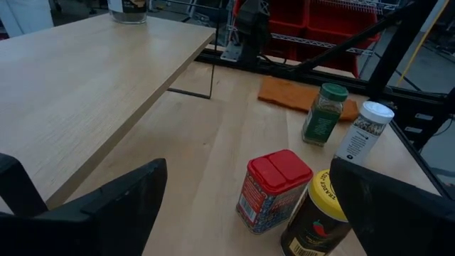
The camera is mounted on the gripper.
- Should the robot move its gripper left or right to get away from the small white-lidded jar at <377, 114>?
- left
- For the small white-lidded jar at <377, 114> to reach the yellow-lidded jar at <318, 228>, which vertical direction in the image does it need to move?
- down
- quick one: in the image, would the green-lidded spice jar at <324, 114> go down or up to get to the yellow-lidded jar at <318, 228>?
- down
